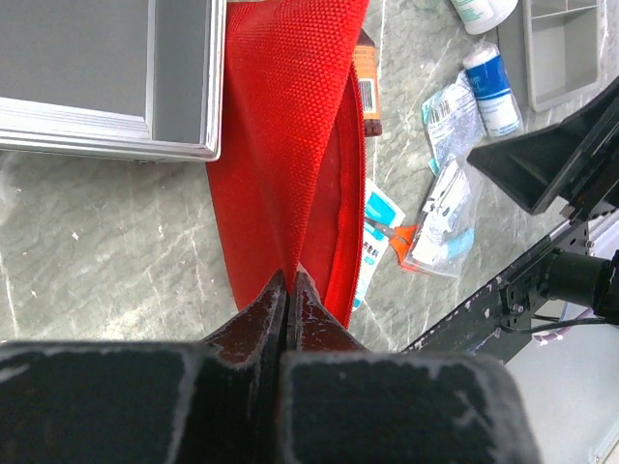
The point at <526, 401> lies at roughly 52 centimetres from the camera.
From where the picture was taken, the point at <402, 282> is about 36 centimetres away.
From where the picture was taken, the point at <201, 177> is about 25 centimetres away.
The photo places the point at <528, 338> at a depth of 50 centimetres.
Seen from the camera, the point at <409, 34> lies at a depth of 32 centimetres.
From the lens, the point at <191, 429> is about 4 centimetres away.
